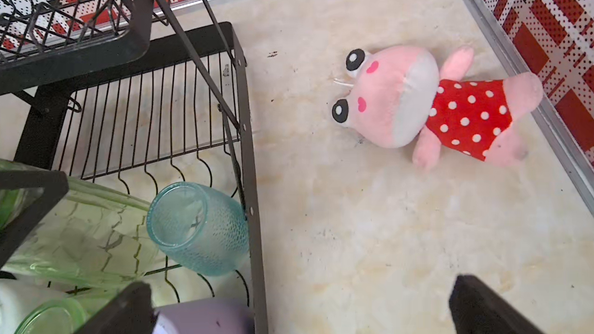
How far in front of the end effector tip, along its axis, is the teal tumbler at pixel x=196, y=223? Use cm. roughly 13.7cm
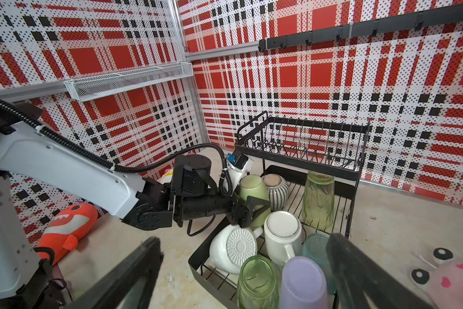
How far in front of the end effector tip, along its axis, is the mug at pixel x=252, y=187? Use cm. roughly 27.0cm
